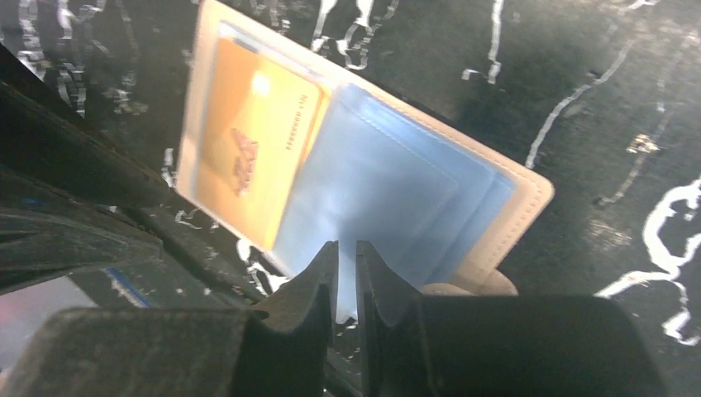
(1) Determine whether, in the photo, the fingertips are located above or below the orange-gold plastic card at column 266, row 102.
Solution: below
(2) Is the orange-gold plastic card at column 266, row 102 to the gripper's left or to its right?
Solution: left
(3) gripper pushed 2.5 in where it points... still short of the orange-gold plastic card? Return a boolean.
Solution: false
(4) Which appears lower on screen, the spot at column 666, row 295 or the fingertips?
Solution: the spot at column 666, row 295
